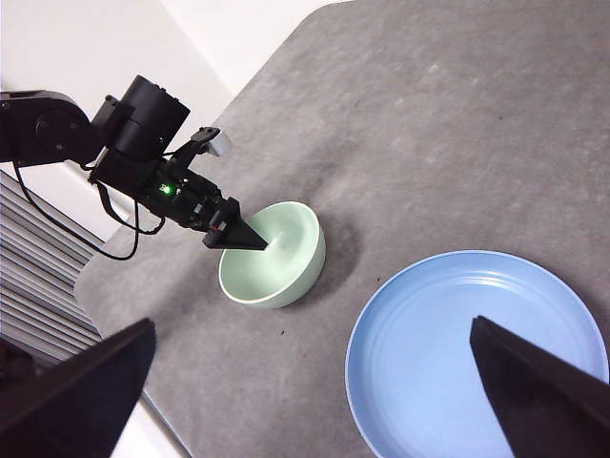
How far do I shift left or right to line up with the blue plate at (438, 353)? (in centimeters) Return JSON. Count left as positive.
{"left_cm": -10.8}

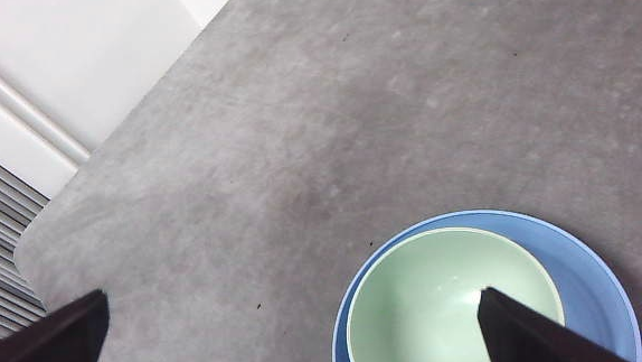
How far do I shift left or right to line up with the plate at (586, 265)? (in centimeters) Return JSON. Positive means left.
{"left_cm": -19.5}

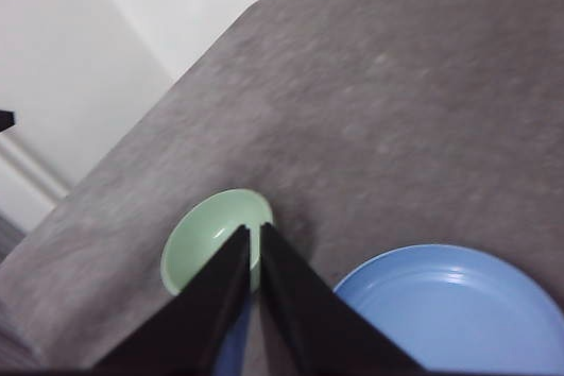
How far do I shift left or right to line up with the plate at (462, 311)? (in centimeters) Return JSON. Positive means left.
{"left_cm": -17.0}

